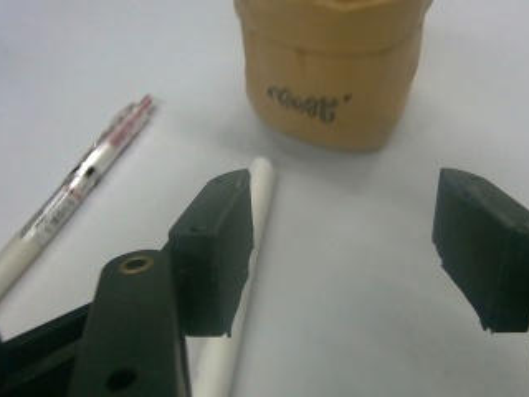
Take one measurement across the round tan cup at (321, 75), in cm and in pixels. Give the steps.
True size ≈ 7.4 cm
Edges: (245, 75), (414, 75)
Size in pixels = 414 - 245 = 169 px
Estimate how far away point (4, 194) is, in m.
0.183
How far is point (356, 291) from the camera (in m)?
0.144
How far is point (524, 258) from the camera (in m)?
0.073
